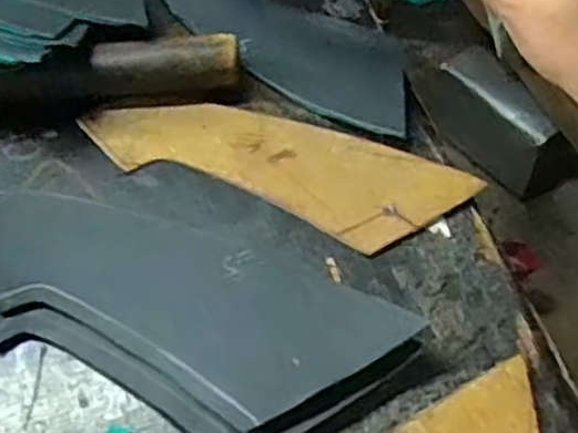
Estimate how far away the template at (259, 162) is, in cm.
36.7
